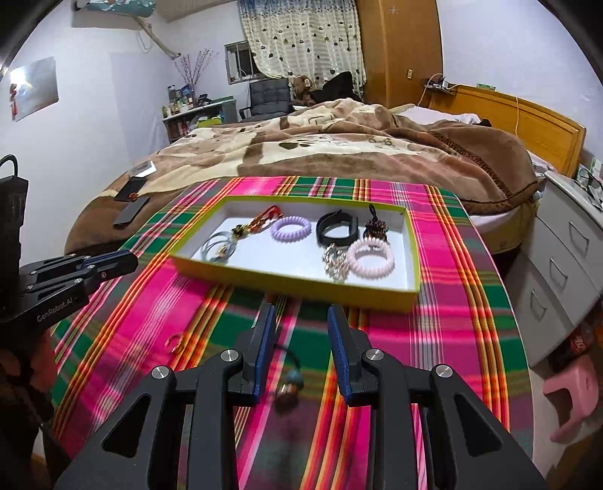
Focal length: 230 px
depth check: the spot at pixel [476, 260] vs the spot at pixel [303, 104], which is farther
Given the spot at pixel [476, 260] and the spot at pixel [303, 104], the farther one from the lens is the spot at pixel [303, 104].
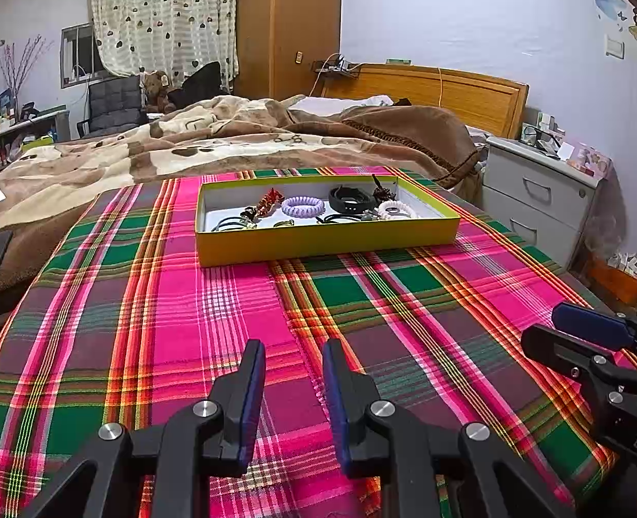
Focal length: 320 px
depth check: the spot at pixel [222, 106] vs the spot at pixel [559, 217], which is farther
Given the spot at pixel [222, 106] and the spot at pixel [559, 217], the farther one from the lens is the spot at pixel [222, 106].
